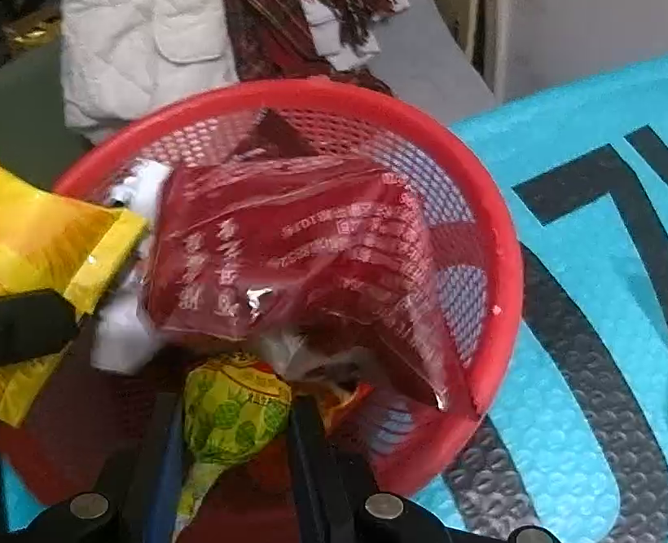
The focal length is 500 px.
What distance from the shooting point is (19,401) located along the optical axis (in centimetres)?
11.8

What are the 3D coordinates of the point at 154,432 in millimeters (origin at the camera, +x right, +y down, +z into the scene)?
(-36, 33, 94)

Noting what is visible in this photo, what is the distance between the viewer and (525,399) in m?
0.171

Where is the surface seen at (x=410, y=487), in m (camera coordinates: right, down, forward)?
(0.020, 0.050, 0.111)

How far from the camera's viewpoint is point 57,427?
138 mm

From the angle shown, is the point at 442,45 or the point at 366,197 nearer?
the point at 366,197

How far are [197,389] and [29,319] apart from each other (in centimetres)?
5.0

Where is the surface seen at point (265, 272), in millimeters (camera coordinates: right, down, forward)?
(-15, 0, 108)

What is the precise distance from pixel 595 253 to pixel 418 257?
0.435 feet

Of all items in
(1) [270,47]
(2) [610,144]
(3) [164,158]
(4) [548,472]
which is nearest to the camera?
(4) [548,472]

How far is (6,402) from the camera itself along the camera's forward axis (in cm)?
11.5

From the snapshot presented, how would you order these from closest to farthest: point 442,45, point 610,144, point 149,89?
point 610,144
point 149,89
point 442,45

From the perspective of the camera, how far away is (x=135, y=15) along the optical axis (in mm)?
548

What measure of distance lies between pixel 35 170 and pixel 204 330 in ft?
3.093

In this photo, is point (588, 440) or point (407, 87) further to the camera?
point (407, 87)

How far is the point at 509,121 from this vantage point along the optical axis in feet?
0.823

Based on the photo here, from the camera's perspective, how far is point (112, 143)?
0.620 ft

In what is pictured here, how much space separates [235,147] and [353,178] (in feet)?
0.315

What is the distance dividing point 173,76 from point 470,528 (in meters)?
0.598

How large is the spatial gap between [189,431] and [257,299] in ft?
0.118

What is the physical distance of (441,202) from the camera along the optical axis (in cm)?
17.6

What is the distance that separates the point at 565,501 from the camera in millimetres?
148
